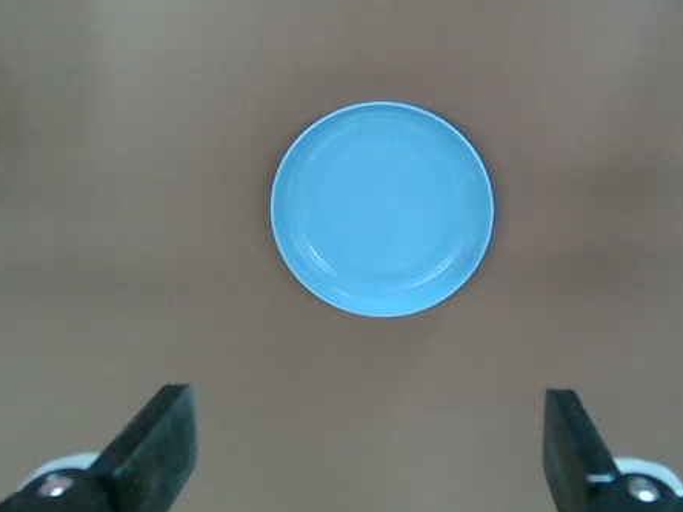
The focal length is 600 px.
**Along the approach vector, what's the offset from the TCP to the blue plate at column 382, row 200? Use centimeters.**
38.6 cm in the pointing direction.

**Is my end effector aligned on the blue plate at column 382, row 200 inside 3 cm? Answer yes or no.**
Yes.

